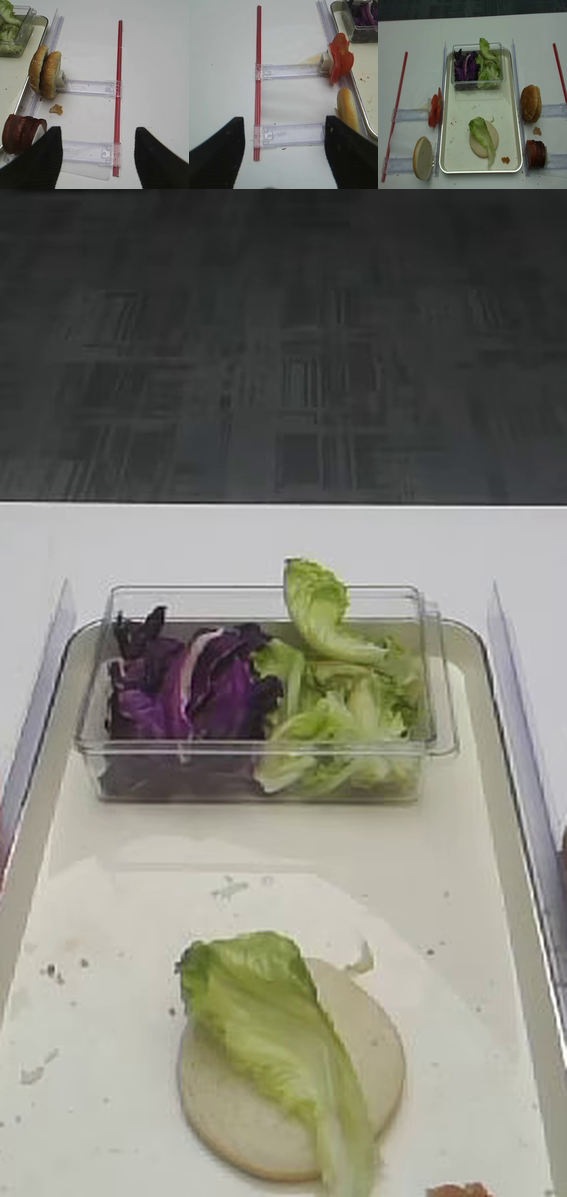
Is the meat patties @ (21, 133) left or right of the robot hand?
Answer:
It's left for the meat patties @ (21, 133).
How far are you from the tray @ (11, 84)? Measure from the fingertips.
Answer:
Something like 343 millimeters.
gripper pushed 68 millimeters where it points... still short of the meat patties @ (21, 133)?
Answer:
yes
